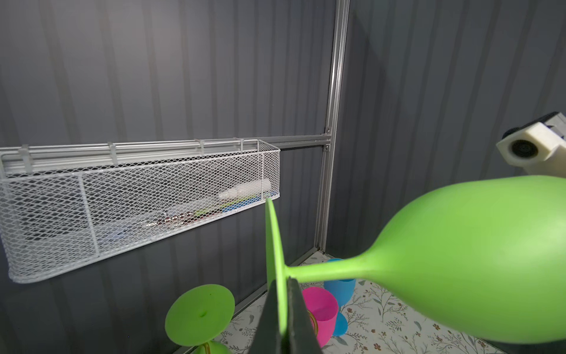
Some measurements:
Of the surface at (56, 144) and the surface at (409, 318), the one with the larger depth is the surface at (409, 318).
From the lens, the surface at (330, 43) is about seventy centimetres away.
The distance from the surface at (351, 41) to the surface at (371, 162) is forty centimetres.
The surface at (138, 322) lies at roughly forty-two centimetres from the camera.
